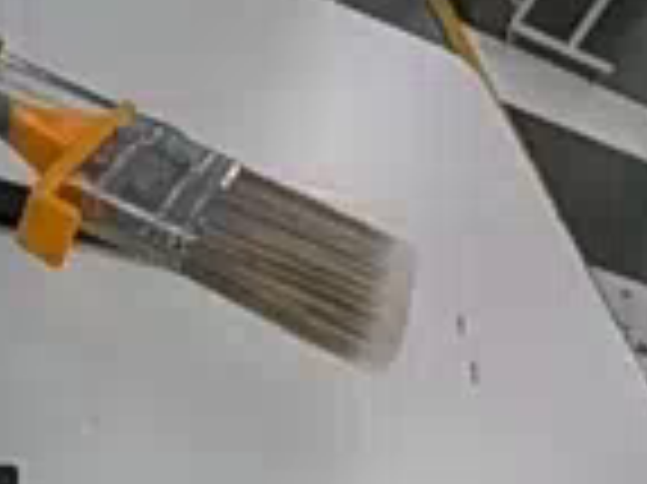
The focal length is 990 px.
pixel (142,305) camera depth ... 429 millimetres
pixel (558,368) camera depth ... 551 millimetres
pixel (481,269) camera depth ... 595 millimetres
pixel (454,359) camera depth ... 508 millimetres
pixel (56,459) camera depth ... 348 millimetres
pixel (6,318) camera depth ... 386 millimetres
